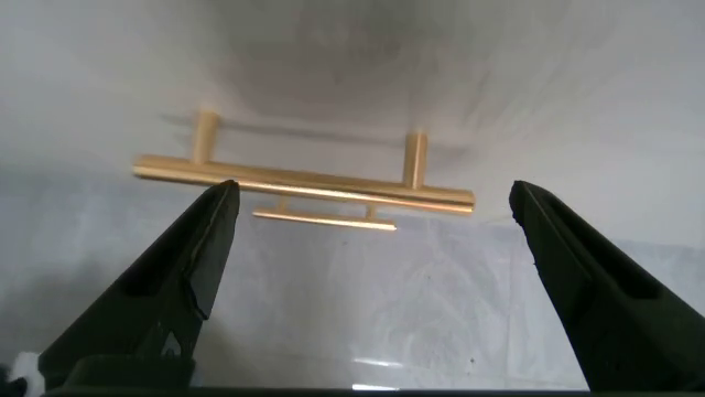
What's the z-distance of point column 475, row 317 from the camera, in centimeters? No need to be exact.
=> 55
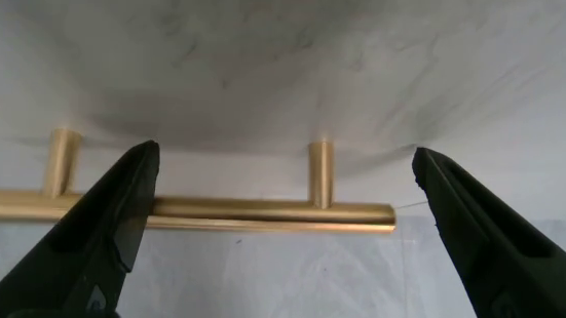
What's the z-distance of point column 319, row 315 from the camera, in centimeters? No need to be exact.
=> 50
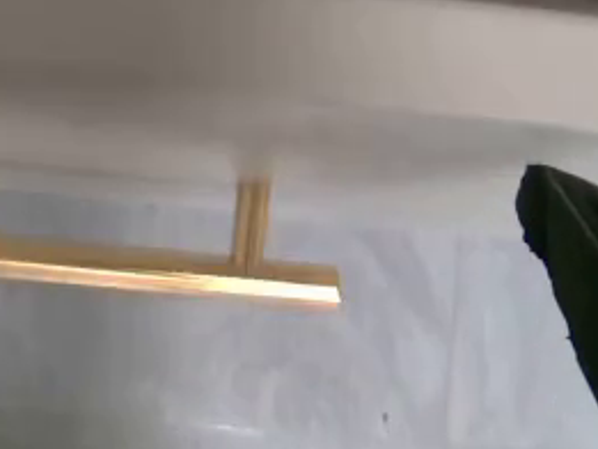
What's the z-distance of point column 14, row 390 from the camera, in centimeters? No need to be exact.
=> 58
